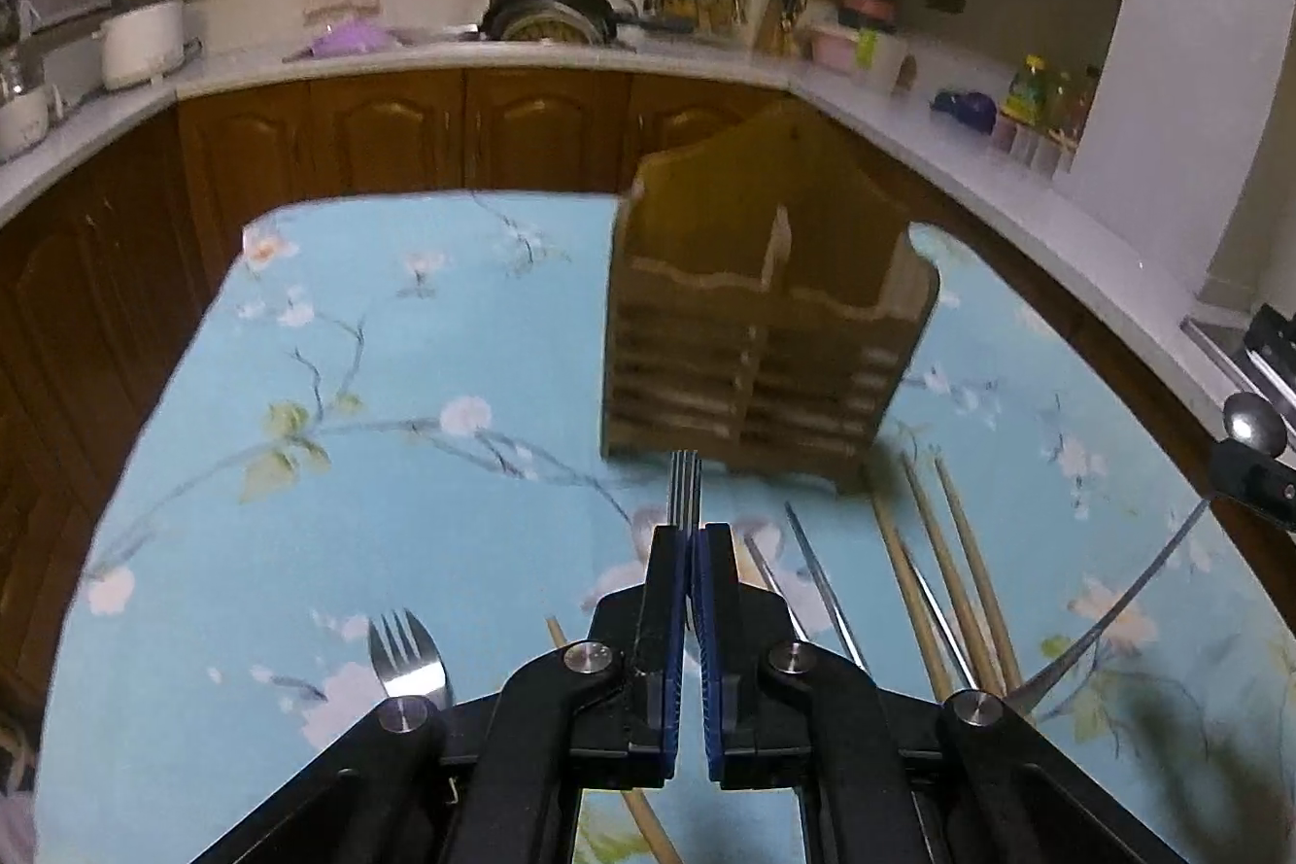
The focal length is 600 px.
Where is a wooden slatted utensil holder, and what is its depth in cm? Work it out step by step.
Location: (769, 302)
Opposite edges: (610, 267), (932, 308)
Span in pixels = sqrt((932 - 610)^2 + (308 - 267)^2) = 325 px
Physical span ≈ 14.5 cm
Distance from the camera = focal length * physical span / span in pixels = 600 * 14.5 / 325 = 26.8 cm
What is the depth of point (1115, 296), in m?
0.538
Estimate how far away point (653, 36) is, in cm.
136.2
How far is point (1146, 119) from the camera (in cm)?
68.4
